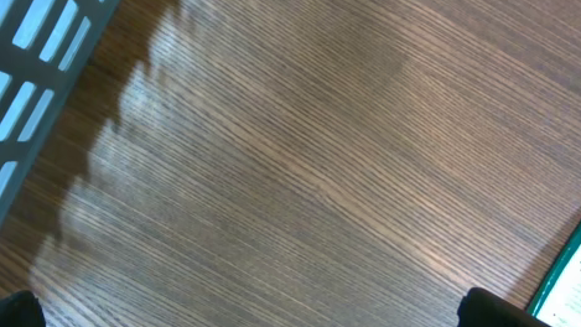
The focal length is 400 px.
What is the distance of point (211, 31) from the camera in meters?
0.239

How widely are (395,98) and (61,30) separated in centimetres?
18.8

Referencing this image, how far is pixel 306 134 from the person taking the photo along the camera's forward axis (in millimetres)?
245

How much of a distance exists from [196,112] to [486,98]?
17.9cm

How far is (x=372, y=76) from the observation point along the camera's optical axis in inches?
9.90

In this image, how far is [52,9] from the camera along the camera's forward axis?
0.550ft

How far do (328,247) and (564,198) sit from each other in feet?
0.498

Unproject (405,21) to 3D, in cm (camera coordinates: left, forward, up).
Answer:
(-7.0, 25.5, 8.7)

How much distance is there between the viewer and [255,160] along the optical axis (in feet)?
0.789

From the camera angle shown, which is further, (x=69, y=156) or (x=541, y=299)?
(x=541, y=299)

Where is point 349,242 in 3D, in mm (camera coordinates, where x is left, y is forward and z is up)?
(-35, 247, -48)

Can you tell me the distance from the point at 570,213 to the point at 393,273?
0.390ft

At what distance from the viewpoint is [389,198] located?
251mm

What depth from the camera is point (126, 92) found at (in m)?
0.231

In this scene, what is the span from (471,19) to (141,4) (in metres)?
0.202

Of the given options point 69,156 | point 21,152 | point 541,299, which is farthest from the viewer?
point 541,299

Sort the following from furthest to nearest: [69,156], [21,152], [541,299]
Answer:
[541,299]
[69,156]
[21,152]

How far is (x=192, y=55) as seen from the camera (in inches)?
9.34

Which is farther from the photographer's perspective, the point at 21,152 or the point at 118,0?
the point at 118,0

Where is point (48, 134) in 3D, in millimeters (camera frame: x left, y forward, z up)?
(142, 224, 17)

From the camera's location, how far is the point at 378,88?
25.2 cm

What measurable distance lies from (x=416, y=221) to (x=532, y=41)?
134mm

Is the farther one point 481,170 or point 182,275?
point 481,170
